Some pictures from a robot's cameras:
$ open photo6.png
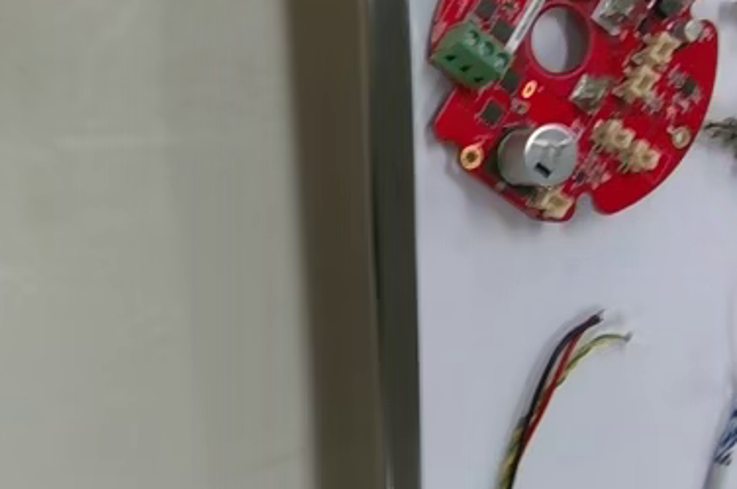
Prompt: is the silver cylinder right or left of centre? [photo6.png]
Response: Right

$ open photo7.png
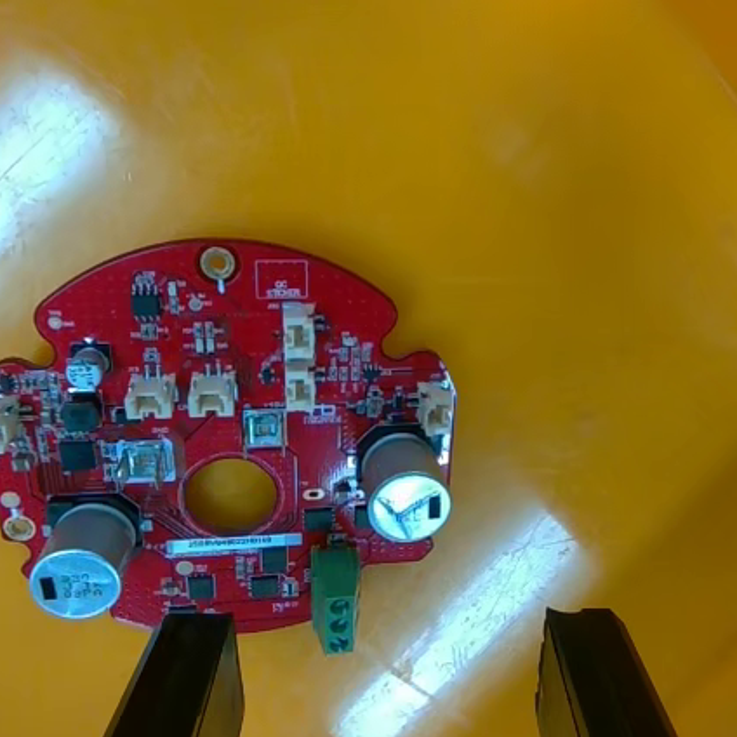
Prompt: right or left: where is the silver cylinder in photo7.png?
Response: Left

